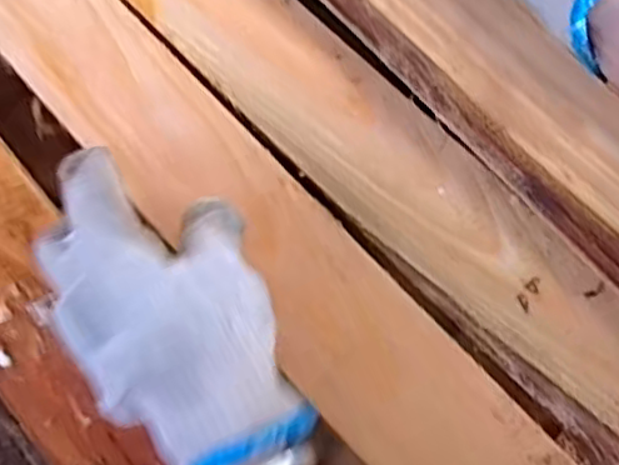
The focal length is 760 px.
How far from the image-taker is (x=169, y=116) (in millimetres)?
439

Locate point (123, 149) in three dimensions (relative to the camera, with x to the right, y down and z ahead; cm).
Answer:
(-9.9, -4.5, 43.2)

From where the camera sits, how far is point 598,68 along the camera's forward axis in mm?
381

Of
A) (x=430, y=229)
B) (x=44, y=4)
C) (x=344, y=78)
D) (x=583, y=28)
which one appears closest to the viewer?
(x=583, y=28)

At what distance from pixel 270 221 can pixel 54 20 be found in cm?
18.5

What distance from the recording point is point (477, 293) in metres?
0.38

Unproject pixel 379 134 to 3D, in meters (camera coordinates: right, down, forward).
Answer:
(0.039, -0.054, 0.414)

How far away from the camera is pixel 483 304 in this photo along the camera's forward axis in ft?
1.23

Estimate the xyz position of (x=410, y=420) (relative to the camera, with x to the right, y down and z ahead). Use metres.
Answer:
(0.048, 0.089, 0.358)

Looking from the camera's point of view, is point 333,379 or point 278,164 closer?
point 333,379

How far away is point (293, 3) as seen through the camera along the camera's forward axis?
0.45 metres

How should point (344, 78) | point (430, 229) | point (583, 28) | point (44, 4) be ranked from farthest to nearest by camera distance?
point (44, 4) → point (344, 78) → point (430, 229) → point (583, 28)

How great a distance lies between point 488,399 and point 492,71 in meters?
0.17

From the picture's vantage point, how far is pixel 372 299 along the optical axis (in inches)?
15.18

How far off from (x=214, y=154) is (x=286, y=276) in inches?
3.26

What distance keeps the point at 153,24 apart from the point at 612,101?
26.8cm

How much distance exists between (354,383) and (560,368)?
0.331 feet

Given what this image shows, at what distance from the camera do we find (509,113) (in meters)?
0.38

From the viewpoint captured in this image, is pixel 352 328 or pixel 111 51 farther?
pixel 111 51

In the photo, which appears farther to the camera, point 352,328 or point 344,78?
point 344,78

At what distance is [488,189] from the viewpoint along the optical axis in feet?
1.29

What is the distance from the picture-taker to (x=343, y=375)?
1.214 ft

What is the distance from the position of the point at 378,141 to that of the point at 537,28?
106mm
